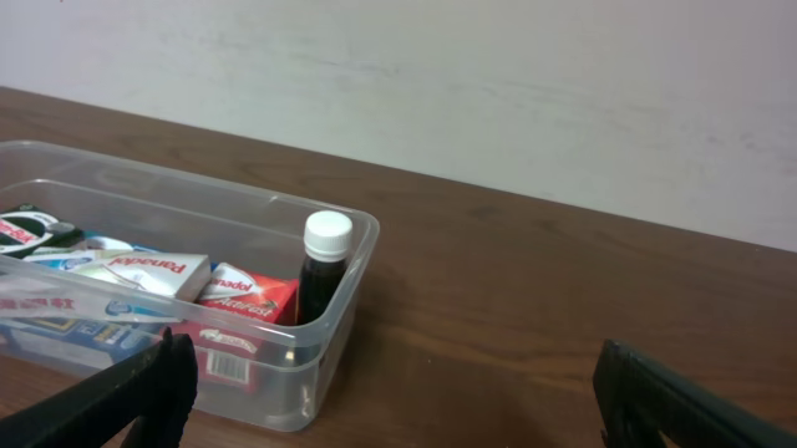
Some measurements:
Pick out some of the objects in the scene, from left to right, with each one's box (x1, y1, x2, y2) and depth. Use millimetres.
- clear plastic bin: [0, 142, 379, 432]; 335 mm
- black and green package: [0, 204, 82, 259]; 309 mm
- dark bottle with white cap: [296, 210, 352, 325]; 248 mm

